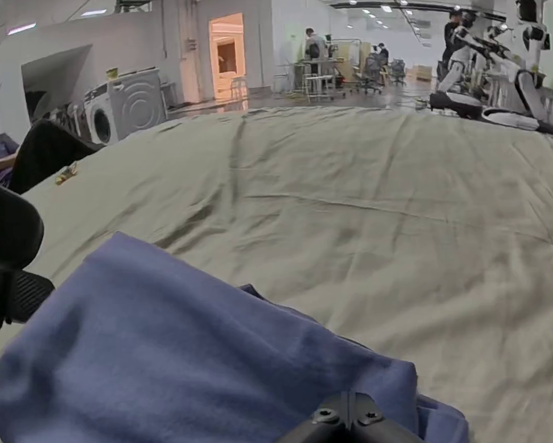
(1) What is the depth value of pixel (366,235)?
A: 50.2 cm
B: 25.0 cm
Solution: B
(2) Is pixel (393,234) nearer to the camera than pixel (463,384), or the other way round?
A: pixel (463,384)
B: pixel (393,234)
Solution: A
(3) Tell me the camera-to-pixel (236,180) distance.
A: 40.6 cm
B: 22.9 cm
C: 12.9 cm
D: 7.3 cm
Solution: A
